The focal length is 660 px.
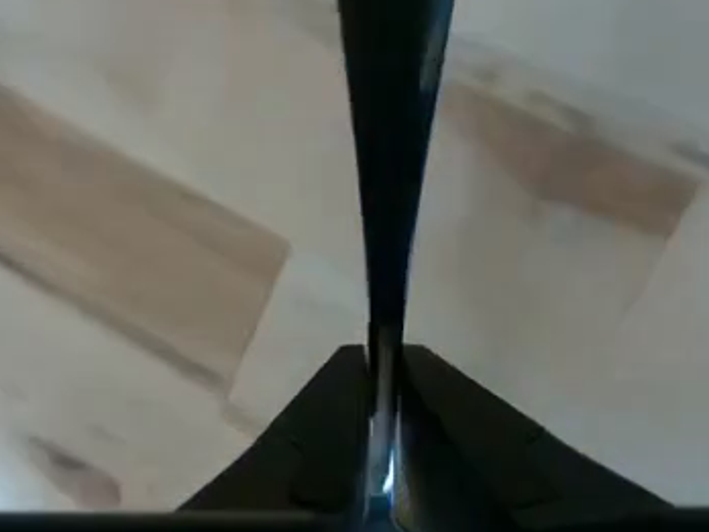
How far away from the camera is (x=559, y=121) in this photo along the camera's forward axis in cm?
11.5

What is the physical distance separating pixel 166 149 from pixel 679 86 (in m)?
0.10

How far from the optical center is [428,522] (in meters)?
0.09

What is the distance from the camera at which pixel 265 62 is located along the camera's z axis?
0.436 feet

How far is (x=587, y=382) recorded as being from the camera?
11.8 cm

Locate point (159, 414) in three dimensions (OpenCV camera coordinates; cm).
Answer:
(-4.6, 3.5, 15.2)

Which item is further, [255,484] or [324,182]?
[324,182]

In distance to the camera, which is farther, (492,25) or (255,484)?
(492,25)

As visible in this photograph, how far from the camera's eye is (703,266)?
0.361 ft

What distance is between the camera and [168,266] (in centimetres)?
14.7

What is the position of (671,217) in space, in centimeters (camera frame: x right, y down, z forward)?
(5.2, -0.8, 11.1)

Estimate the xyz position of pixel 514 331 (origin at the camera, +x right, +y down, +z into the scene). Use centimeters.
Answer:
(2.9, 1.2, 12.2)

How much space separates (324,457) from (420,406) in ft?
0.07

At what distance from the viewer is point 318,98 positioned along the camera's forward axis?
0.13 m

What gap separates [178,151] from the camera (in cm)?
14.2

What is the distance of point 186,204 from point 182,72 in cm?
2.8

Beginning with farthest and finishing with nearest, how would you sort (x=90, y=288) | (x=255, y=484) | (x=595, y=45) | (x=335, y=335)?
(x=90, y=288) → (x=335, y=335) → (x=595, y=45) → (x=255, y=484)

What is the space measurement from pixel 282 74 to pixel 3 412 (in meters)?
0.12

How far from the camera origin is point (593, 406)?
118 millimetres

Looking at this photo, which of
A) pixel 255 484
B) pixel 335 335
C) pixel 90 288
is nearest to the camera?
pixel 255 484

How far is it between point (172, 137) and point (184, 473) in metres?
0.08
